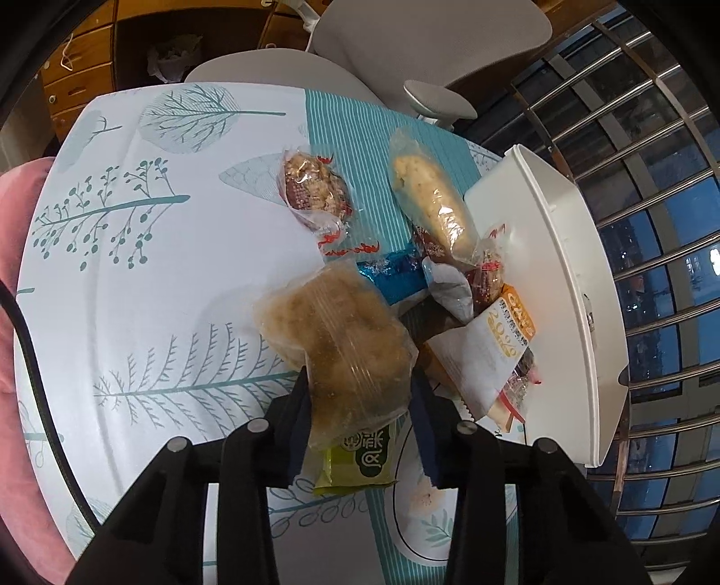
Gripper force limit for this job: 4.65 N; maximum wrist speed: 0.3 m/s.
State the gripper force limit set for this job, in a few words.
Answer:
4.65 N
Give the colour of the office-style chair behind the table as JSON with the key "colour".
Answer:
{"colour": "grey"}
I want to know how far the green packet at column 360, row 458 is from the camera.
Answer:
13.4 centimeters
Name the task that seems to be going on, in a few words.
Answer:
Picking up packaged snacks
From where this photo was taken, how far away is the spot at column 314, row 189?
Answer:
15.2 centimeters
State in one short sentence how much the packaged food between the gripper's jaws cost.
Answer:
I can't tell its price from the photo.
